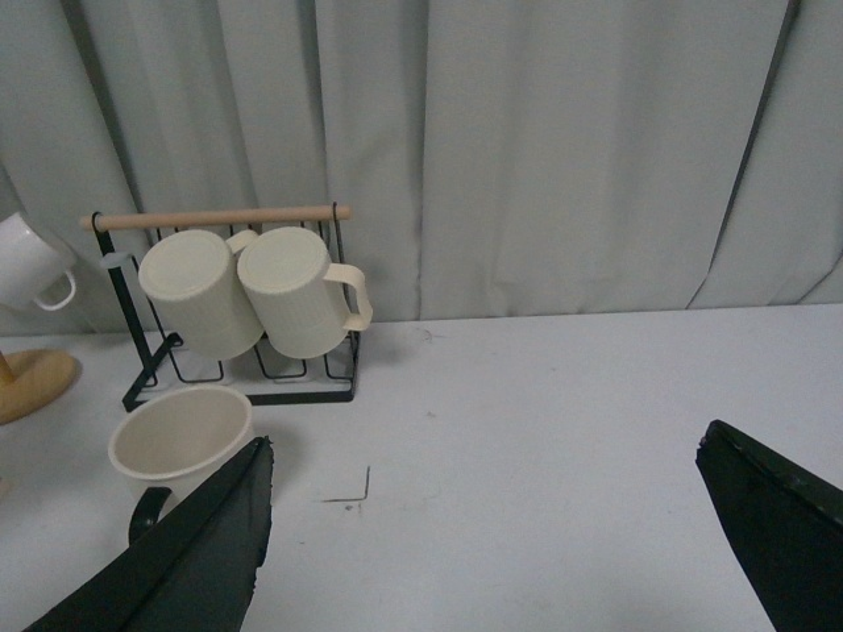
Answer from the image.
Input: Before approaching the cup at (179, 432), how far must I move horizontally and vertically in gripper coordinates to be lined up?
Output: You'd move 19.6 cm to the left and 20.7 cm down.
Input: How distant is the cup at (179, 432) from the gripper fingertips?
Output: Distance is 36.7 cm.
